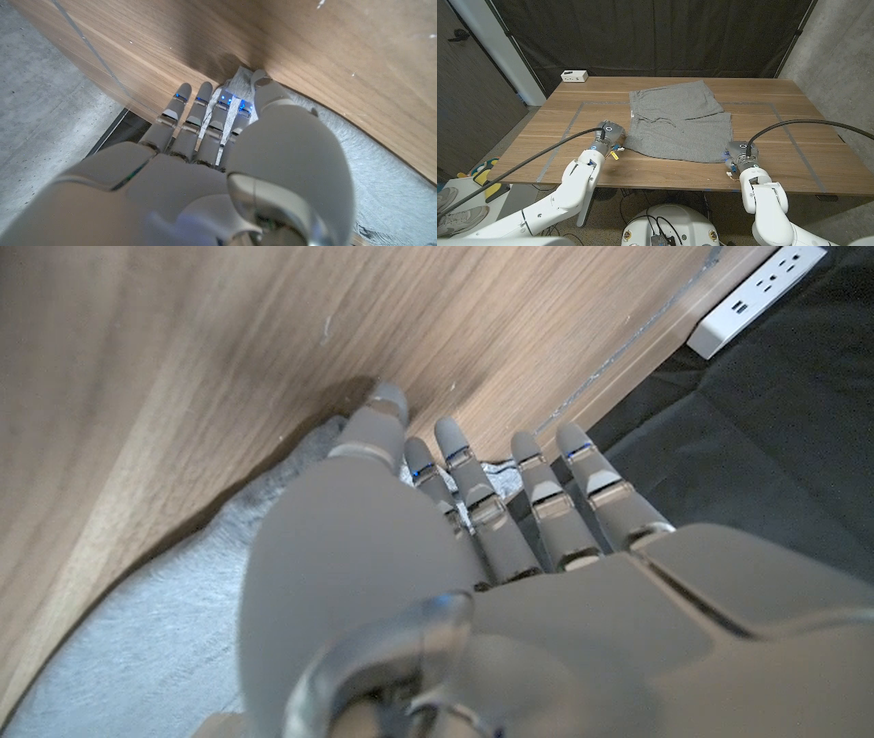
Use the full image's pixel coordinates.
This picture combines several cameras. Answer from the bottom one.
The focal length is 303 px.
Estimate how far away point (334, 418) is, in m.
0.145
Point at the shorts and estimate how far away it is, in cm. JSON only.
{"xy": [151, 643], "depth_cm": 18.0}
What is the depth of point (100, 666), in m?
0.168
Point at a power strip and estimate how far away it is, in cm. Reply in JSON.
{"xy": [759, 295], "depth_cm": 43.9}
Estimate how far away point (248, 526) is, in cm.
14.7
